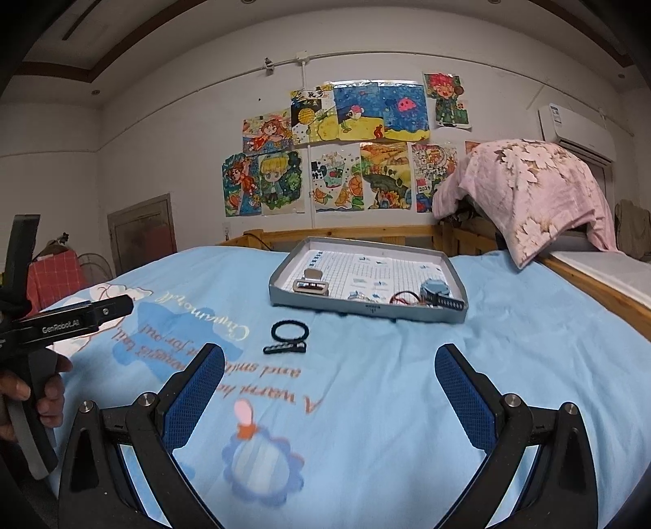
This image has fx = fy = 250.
From the lens, the surface at (329, 202) is about 1.3 meters away.
The vector from the surface at (181, 136) to the surface at (475, 317) has a length of 1.9 meters.
Along the camera's viewing axis, the surface at (263, 188) is 1.3 meters out.
Looking through the camera, the surface at (475, 317) is about 0.4 meters away.
The direct distance between the surface at (154, 276) and the surface at (269, 139) works out to 1.1 meters.
Between the surface at (181, 136) and the surface at (154, 276), the one that comes first in depth is the surface at (154, 276).
In this image, the depth of the surface at (269, 139) is roughly 1.3 meters.
